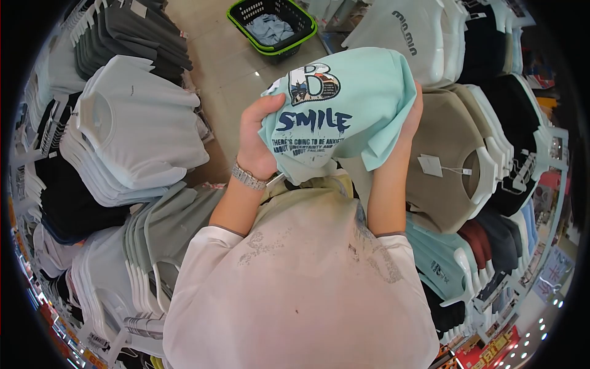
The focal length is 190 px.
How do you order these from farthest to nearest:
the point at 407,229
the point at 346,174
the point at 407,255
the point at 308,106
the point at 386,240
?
the point at 407,229 > the point at 346,174 > the point at 386,240 > the point at 407,255 > the point at 308,106

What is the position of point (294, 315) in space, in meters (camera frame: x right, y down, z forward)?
(-0.002, 0.137, 0.165)

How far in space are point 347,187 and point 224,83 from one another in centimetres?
127.9

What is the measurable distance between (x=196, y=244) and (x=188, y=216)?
0.32 metres

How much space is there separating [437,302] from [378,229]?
0.92 m

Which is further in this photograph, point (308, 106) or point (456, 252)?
point (456, 252)

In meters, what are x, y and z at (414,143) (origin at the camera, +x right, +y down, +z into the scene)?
(0.436, -0.153, 0.585)

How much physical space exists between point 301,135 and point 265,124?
43mm

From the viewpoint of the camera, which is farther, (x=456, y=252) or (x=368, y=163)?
(x=456, y=252)

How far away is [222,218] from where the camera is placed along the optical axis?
31.6 centimetres

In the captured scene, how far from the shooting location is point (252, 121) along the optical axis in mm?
199

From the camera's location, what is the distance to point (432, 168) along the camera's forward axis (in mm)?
534

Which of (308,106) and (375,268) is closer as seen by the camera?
(308,106)

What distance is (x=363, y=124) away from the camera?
0.643 feet

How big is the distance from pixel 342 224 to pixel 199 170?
1932 millimetres

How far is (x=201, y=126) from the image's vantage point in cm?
111.8

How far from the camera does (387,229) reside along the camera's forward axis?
33.5 cm

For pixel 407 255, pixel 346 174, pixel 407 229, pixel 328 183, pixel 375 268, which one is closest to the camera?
pixel 375 268

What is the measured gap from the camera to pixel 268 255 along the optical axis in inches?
9.51

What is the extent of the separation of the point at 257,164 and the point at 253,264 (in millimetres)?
133

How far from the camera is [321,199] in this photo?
0.36 m

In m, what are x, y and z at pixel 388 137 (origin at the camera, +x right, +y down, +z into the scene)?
(0.110, -0.057, 0.200)

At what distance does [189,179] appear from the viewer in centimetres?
187.2
